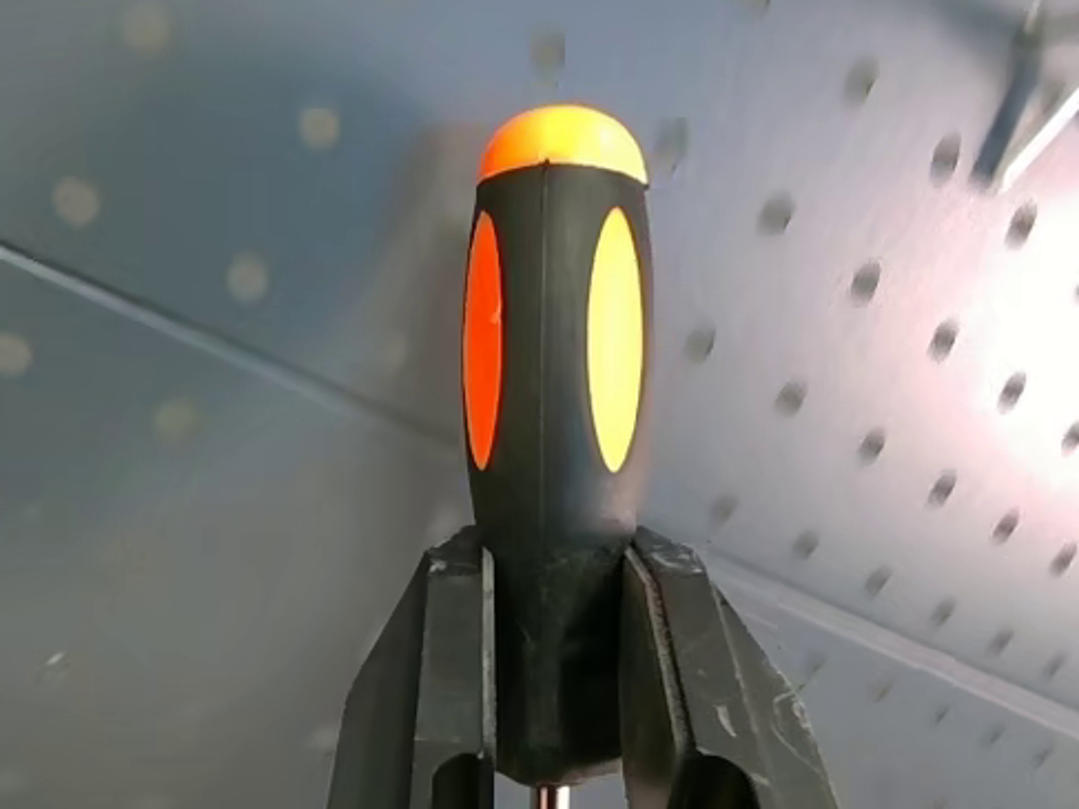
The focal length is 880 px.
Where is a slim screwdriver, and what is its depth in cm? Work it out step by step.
Location: (555, 420)
Endpoints: (556, 107), (556, 783)
Apparent span = 783 − 107 = 676 px
Real span ≈ 8.5 cm
Depth = focal length × real span ÷ apparent span = 880 × 8.5 ÷ 676 = 11.1 cm
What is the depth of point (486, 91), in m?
0.13
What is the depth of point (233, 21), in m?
0.12
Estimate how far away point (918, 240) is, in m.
0.17
